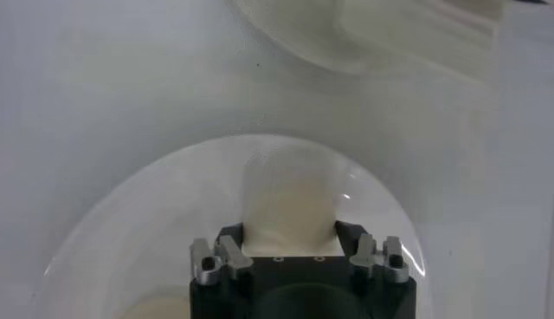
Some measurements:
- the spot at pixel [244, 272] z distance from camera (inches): 5.9
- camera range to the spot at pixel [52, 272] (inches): 7.1
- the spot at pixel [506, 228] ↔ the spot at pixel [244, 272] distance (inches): 12.6
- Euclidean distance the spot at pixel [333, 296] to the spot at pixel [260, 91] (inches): 6.7
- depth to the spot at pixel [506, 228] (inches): 12.4
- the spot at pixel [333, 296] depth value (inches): 5.2
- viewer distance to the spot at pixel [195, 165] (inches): 8.0
